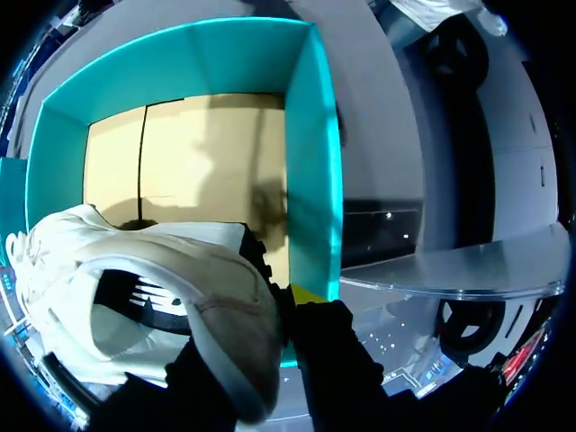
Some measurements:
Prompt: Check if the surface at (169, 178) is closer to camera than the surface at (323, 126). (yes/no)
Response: no

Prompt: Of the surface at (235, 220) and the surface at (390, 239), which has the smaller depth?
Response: the surface at (235, 220)

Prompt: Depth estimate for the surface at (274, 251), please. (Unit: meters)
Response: approximately 0.250 m

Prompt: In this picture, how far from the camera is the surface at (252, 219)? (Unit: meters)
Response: approximately 0.243 m

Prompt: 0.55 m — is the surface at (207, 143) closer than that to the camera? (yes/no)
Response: yes

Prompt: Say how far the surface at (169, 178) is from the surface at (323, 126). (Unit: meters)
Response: approximately 0.206 m

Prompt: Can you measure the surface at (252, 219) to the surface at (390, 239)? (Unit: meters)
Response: approximately 0.232 m

